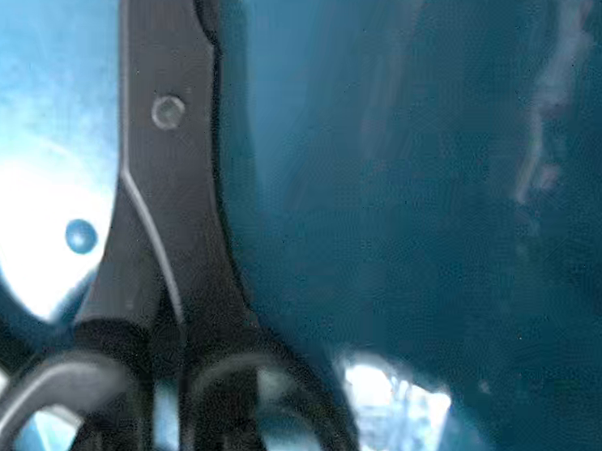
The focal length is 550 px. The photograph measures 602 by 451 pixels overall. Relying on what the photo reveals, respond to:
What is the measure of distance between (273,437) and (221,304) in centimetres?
2.5

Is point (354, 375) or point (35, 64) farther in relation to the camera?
point (354, 375)

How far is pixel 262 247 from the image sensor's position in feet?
0.28

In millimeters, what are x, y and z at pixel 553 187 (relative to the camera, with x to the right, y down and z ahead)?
(34, -6, 91)

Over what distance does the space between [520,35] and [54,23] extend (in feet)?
0.21

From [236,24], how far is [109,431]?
0.06 meters

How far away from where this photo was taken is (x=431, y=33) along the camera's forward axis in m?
0.08

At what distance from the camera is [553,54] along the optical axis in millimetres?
85

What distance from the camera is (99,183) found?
0.262 ft

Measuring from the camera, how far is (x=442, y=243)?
0.09 meters

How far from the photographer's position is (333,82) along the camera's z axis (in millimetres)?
82

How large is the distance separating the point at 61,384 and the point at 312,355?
0.04m

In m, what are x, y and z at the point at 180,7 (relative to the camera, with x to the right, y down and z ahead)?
(-0.017, -0.029, 0.073)

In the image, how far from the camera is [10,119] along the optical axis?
7.6 centimetres

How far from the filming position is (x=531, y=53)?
85mm

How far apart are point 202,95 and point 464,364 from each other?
0.06 m

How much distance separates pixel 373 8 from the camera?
79mm

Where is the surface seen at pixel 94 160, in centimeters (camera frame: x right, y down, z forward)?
(-3.1, -0.9, 7.9)
